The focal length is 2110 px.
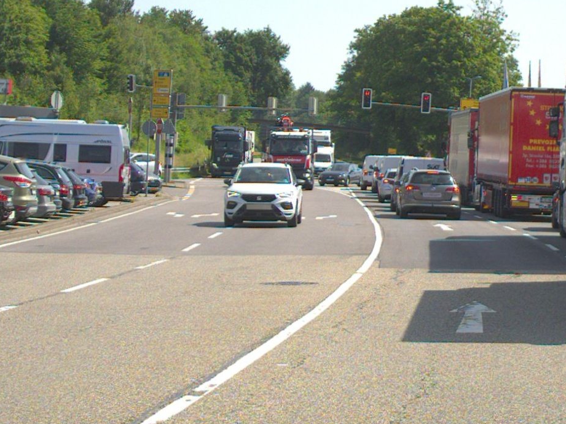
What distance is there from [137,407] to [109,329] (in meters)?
6.68

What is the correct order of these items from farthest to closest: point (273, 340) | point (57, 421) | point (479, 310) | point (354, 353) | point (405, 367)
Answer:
point (479, 310)
point (273, 340)
point (354, 353)
point (405, 367)
point (57, 421)

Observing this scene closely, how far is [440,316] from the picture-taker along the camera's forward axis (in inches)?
884

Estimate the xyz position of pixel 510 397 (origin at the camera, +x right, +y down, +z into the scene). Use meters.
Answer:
(1.57, 1.27, 14.50)

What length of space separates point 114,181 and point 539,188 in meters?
12.7

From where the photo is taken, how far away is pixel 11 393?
1459 cm

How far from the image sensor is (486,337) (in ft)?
65.0

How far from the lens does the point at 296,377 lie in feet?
51.9

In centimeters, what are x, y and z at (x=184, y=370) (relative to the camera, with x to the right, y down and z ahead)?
(-76, 122, 1631)

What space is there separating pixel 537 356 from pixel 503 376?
1824 mm

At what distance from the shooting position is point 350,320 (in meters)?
21.9

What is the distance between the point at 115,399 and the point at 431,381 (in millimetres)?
2576

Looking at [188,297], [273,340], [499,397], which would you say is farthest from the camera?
[188,297]

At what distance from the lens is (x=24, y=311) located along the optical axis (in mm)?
23213

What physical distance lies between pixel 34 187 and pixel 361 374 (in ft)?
106

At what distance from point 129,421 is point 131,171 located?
181 ft

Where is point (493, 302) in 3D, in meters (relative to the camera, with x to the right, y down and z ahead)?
(2.50, 1.07, 24.90)

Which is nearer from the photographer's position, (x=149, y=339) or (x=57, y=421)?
(x=57, y=421)

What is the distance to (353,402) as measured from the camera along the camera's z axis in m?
14.1

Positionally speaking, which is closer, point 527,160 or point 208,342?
point 208,342

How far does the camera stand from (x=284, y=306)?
24.0 m

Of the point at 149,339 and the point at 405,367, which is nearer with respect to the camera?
the point at 405,367

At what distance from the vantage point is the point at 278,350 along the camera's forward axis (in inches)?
715
